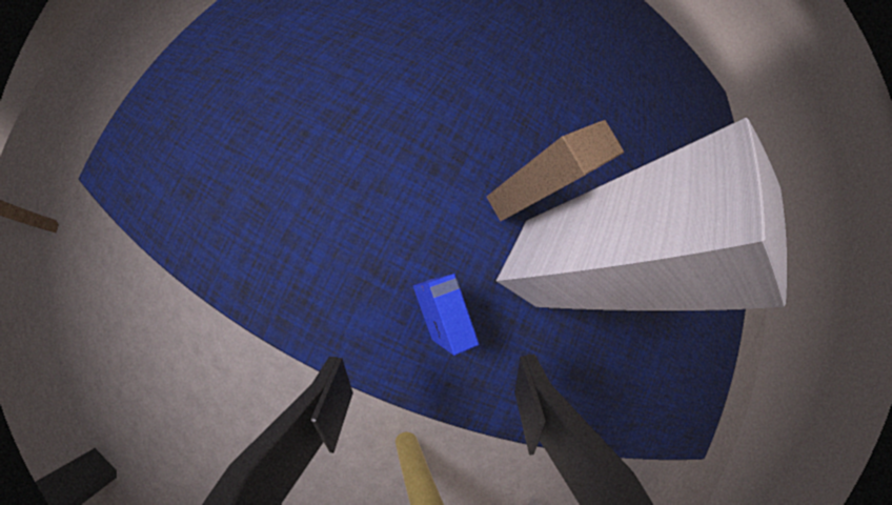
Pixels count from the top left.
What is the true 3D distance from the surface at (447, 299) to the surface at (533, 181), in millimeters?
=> 91 millimeters
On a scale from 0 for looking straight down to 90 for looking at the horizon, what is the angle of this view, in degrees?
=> 17°
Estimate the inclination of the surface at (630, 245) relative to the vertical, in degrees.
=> 0°
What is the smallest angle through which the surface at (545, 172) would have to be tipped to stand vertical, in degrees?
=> 0°
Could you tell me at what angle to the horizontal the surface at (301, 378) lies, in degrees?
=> 0°
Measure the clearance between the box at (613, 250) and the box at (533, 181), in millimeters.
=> 11 millimeters
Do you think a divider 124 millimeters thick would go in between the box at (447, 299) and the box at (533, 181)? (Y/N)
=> N
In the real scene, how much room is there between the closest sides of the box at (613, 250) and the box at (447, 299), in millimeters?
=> 48 millimeters
